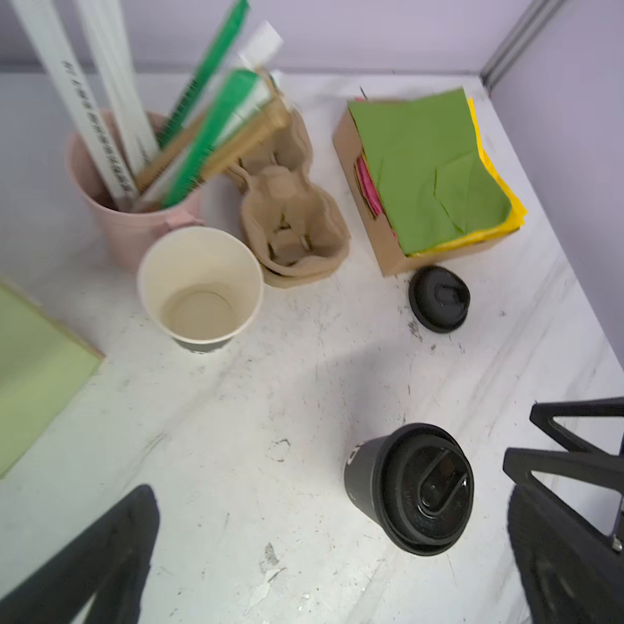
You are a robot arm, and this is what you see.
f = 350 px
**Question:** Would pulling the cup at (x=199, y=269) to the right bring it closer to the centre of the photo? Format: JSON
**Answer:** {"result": "yes"}

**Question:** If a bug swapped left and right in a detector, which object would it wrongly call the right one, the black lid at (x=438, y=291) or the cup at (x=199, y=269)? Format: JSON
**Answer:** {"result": "the cup"}

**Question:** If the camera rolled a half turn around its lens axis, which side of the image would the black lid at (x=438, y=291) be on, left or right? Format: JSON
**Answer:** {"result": "left"}

